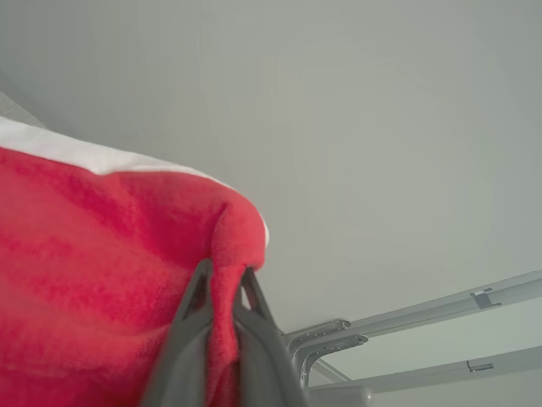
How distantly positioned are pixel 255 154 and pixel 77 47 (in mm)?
283

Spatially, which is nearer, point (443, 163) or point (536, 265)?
point (443, 163)

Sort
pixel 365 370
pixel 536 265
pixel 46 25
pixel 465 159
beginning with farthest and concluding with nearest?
pixel 365 370 > pixel 536 265 > pixel 465 159 > pixel 46 25

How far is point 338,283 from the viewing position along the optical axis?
0.676 m

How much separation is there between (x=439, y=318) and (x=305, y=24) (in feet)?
2.001

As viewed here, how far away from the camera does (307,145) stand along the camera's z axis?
499 mm

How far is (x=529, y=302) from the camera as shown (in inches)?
25.27

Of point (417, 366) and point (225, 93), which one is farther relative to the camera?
point (417, 366)

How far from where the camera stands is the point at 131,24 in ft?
1.354

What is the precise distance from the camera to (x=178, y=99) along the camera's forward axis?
1.539ft

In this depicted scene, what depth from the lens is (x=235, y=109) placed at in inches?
18.64

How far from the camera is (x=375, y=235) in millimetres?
593

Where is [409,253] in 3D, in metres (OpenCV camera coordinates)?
(0.237, 0.089, 0.612)

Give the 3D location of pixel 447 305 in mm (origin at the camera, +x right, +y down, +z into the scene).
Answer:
(338, 198, 678)

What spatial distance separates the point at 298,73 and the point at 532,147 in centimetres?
31.5

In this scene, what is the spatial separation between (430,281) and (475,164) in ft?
0.809

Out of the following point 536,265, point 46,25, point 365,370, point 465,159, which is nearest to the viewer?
point 46,25

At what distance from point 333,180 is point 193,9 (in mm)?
296

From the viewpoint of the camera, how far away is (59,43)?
428 mm

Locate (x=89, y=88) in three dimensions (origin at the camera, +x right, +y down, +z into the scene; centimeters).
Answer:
(-26.2, -16.8, 46.5)

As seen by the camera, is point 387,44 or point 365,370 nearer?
point 387,44

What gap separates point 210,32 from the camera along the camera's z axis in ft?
1.362

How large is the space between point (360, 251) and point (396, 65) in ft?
1.018
